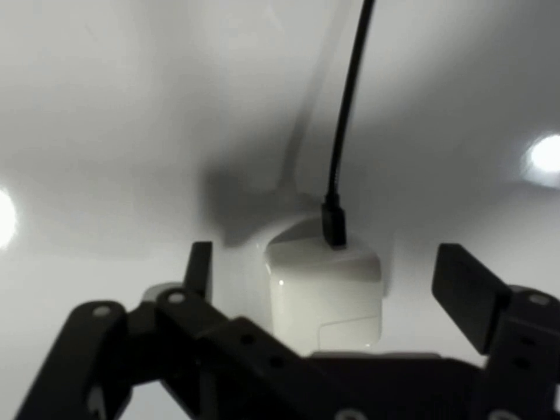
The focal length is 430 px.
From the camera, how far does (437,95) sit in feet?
0.62

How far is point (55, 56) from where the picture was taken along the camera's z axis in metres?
0.15

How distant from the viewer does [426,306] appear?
0.719ft

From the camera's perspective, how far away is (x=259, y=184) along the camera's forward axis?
0.18 meters

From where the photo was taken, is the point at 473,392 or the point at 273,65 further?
the point at 273,65

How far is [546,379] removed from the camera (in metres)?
0.08

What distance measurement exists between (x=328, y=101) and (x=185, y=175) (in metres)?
0.07

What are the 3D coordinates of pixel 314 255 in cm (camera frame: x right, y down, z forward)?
(1.3, 1.8, 17.3)

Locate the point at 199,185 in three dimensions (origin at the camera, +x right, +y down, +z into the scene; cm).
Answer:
(-3.4, -1.1, 17.9)

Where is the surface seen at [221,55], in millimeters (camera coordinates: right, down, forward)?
(-23, -61, 167)

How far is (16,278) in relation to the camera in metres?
0.17

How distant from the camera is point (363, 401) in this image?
7.5 cm

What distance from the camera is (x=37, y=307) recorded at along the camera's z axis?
0.589 feet

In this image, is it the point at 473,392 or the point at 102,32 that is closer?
the point at 473,392

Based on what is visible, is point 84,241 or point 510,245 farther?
point 510,245

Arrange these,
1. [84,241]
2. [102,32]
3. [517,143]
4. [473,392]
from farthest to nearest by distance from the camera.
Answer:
[517,143] > [84,241] > [102,32] > [473,392]

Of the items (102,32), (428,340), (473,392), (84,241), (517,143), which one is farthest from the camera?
(428,340)

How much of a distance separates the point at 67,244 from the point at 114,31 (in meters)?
0.09

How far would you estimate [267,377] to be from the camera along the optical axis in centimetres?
8.0

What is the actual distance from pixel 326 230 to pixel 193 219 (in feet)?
0.19

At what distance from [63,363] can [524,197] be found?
0.677 ft

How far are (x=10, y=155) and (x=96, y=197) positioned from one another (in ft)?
0.12

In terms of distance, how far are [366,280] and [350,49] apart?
9.3 centimetres
